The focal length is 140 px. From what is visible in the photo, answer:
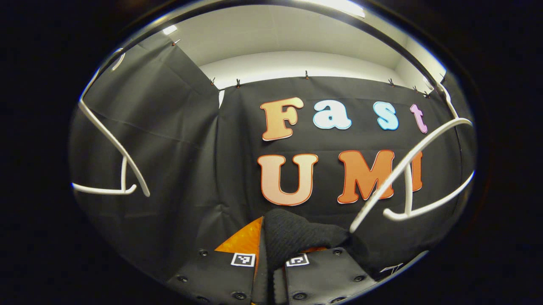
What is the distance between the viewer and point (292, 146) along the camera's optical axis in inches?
30.08

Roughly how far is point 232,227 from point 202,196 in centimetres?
28.0

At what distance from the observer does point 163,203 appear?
416 mm

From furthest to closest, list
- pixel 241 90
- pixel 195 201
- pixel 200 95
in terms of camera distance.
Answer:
pixel 241 90 > pixel 200 95 > pixel 195 201

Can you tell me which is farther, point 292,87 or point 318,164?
point 292,87

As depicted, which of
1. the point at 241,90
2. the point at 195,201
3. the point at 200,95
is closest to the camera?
the point at 195,201

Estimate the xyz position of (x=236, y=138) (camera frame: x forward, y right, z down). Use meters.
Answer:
(0.867, -0.228, -0.113)

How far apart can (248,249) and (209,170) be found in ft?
2.502

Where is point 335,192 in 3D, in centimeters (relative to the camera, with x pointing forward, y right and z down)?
(62.7, 33.6, 23.3)

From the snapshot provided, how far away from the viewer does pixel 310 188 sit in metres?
0.665

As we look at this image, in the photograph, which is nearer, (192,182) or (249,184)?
(192,182)

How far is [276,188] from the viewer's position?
71.5cm

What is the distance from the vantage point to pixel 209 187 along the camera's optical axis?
2.322 feet

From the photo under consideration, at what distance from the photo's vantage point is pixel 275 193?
710 millimetres

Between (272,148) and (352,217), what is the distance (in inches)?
25.63

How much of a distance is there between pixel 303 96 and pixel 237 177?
759 mm

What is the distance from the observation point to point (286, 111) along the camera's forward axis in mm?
834

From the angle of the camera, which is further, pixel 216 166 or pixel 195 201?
pixel 216 166

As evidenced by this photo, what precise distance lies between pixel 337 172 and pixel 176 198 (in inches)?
32.64

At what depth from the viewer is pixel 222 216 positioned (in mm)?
692

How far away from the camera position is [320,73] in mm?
1077

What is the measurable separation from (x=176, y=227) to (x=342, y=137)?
1.051 meters

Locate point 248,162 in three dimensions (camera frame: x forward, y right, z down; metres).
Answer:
(0.822, -0.142, 0.064)
